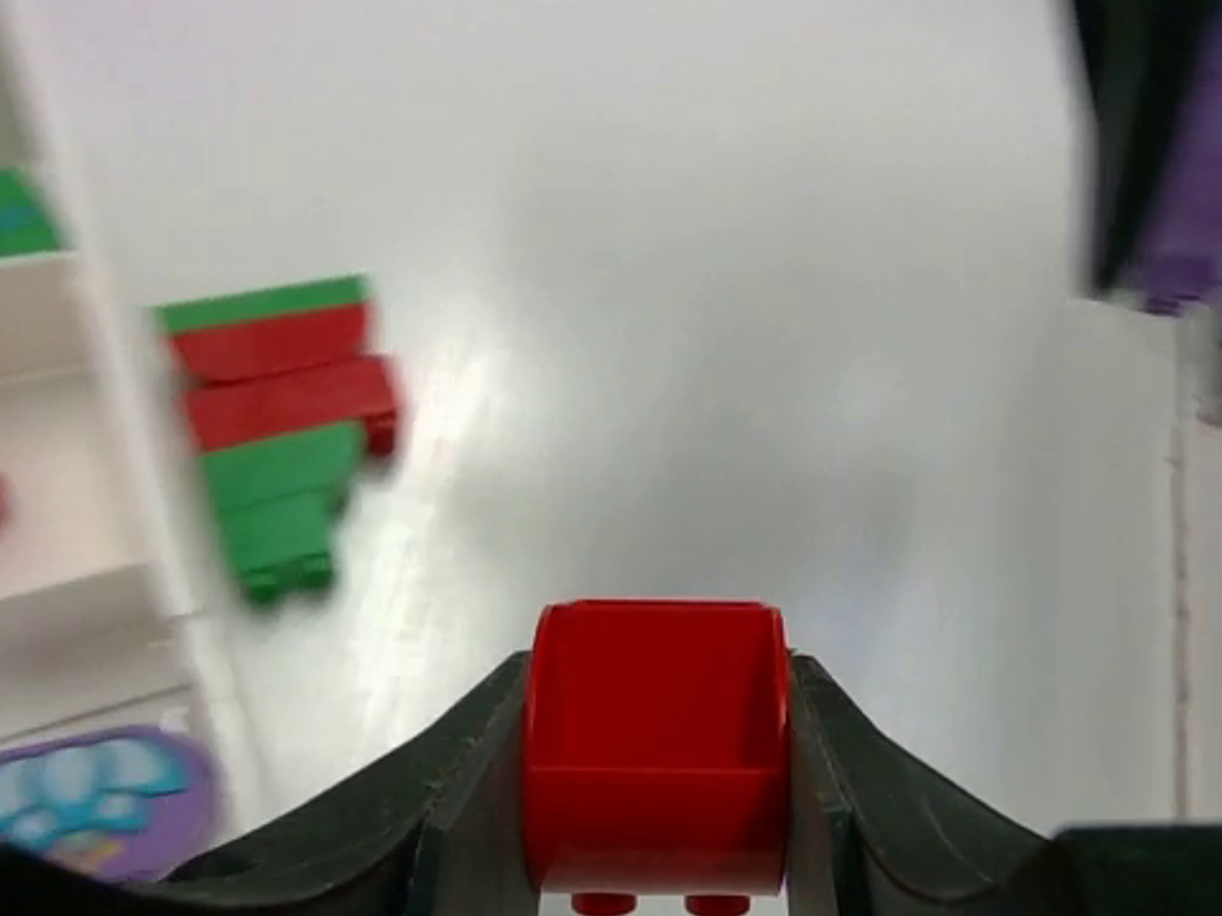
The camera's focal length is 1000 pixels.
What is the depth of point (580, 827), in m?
0.12
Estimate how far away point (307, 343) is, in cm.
31.0
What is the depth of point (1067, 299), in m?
0.45
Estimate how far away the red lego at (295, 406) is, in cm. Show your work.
Actual size ≈ 6.0 cm
Endpoints: (187, 406), (396, 406)
Size in pixels = 396 - 187 = 209 px
Depth = focal length * actual size / size in pixels = 1000 * 6.0 / 209 = 28.7 cm
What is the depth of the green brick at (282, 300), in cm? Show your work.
Actual size ≈ 6.0 cm
Endpoints: (160, 320), (364, 288)
Size in pixels = sqrt((364 - 160)^2 + (320 - 288)^2) = 206 px
Depth = focal length * actual size / size in pixels = 1000 * 6.0 / 206 = 29.1 cm
